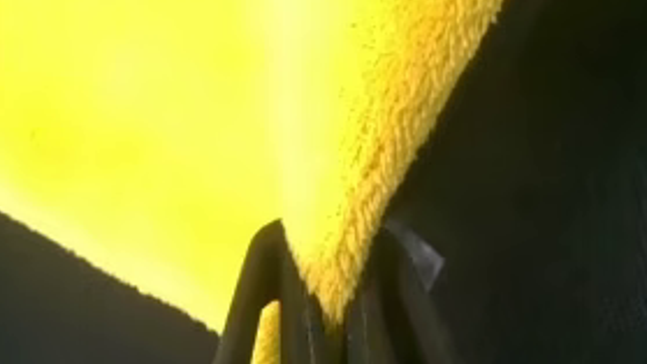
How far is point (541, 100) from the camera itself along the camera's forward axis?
18.2cm

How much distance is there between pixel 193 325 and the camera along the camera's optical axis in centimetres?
22.2

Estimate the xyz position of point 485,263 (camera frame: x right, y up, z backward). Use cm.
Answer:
(4.1, -2.1, -19.3)

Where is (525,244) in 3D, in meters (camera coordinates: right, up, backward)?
(0.049, -0.016, -0.189)

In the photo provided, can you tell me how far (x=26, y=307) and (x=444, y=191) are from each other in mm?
142

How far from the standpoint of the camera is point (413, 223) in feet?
0.645

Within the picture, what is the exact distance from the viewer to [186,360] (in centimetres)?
22.5

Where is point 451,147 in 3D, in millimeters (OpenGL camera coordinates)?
(31, 8, -190)

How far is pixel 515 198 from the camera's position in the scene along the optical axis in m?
0.188

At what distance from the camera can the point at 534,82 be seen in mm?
182

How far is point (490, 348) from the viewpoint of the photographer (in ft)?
0.644

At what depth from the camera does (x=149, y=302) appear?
225mm

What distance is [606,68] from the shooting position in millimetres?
177
